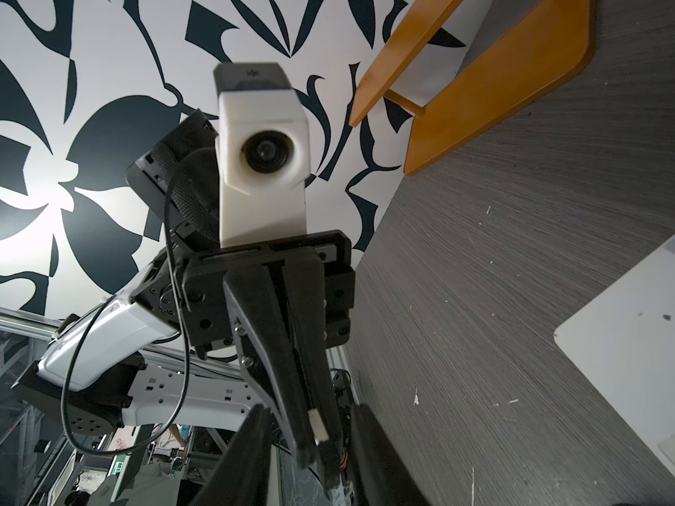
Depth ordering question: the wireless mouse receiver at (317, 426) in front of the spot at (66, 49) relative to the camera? yes
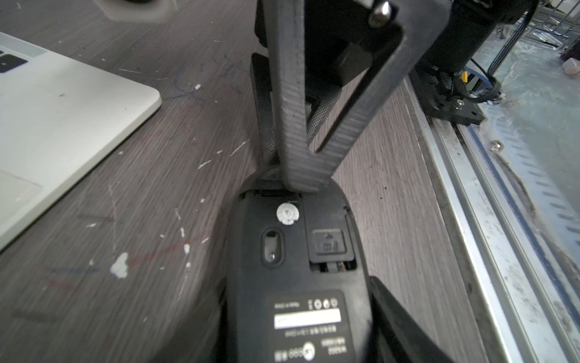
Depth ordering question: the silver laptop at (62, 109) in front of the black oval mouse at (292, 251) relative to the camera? no
